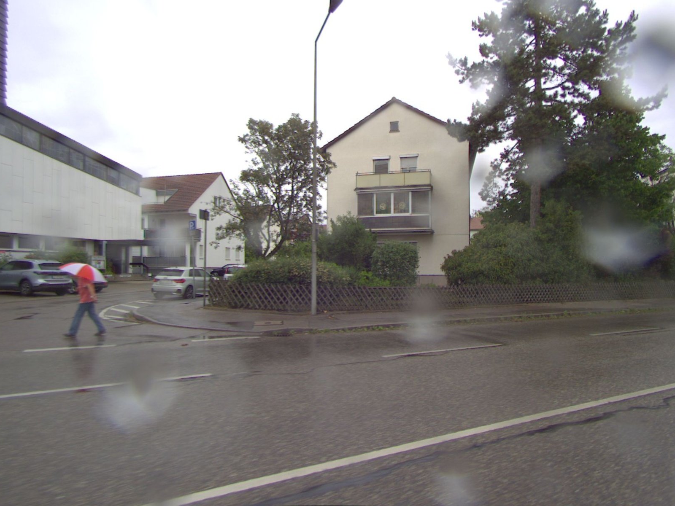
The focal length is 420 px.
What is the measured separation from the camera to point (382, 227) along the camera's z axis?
25809mm

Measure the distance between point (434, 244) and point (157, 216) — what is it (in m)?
31.6

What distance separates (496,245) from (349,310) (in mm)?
7522

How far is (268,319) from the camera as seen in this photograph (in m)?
11.2

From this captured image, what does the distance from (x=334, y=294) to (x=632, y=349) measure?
855cm

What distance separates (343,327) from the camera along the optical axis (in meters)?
10.8

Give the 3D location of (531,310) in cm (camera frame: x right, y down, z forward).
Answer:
(667, 192, 1439)

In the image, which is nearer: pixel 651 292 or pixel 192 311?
pixel 192 311

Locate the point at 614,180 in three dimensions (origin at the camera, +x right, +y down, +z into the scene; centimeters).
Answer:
(1240, -312, 1885)

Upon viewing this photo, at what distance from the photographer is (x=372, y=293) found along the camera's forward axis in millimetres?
14594

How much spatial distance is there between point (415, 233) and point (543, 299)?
10.2 m

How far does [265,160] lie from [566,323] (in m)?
14.4

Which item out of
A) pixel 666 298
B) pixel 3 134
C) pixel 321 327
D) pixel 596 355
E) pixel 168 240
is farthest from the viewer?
pixel 168 240

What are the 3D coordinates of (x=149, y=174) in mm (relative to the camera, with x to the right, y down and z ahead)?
(-22743, -9142, 49965)

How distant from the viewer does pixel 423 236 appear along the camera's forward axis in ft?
86.7

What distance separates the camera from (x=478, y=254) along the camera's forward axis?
57.1 feet

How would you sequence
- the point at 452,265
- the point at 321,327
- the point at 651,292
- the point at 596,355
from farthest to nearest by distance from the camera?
the point at 651,292
the point at 452,265
the point at 321,327
the point at 596,355

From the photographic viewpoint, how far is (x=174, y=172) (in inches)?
1934

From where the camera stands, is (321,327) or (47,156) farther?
(47,156)

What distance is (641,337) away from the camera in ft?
29.6

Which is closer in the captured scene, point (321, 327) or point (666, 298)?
point (321, 327)

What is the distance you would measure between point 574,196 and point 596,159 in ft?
6.08

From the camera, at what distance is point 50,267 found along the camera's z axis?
18.8 meters
